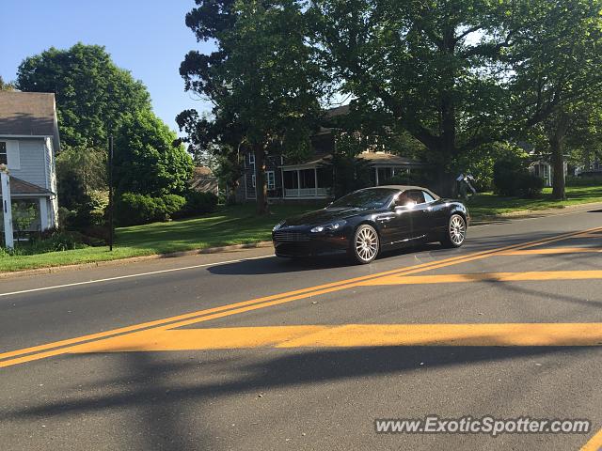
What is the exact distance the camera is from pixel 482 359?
4258mm

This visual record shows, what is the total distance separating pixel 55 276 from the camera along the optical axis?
34.7 feet

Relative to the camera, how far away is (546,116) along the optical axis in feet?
77.8

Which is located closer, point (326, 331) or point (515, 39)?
point (326, 331)

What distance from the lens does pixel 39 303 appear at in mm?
7527

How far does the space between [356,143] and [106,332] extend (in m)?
18.3

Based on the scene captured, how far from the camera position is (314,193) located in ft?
124

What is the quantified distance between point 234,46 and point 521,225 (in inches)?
668

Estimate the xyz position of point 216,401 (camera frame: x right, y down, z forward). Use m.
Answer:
(-0.62, 1.30, 3.65)

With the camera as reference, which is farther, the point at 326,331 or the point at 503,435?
the point at 326,331

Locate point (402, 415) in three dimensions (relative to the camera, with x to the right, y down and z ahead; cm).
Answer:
(68, 128, 334)

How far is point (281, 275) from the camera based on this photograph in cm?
860

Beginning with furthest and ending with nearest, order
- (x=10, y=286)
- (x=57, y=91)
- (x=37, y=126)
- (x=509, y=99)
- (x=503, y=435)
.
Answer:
(x=57, y=91) > (x=37, y=126) > (x=509, y=99) > (x=10, y=286) > (x=503, y=435)

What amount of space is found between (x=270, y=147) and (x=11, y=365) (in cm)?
2638

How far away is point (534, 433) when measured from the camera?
3.07 m

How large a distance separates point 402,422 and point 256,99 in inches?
874

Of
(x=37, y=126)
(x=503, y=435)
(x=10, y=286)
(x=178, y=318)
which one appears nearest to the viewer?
(x=503, y=435)

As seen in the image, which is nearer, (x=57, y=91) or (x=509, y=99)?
(x=509, y=99)

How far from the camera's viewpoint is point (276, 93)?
914 inches

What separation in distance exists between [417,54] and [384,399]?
1950 centimetres

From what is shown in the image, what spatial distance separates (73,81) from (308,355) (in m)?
67.0

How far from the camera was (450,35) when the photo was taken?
22.6 meters

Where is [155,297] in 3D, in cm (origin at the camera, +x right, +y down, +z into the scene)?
(-218, 108, 746)
